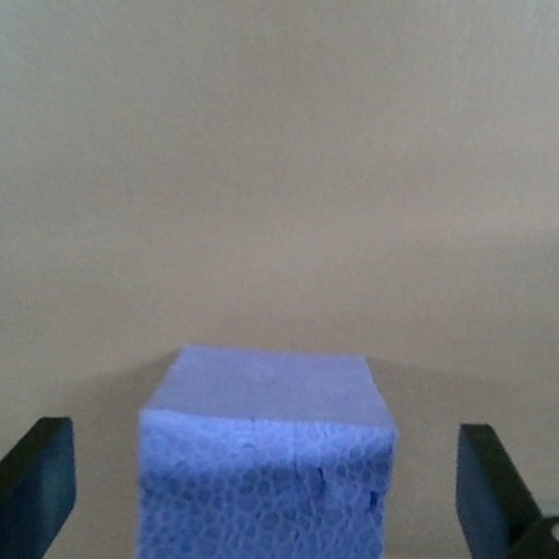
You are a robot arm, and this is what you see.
Prompt: Distance, please: fingertips to the purple block. In inches, please. Answer in JSON.
Response: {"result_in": 0.7}

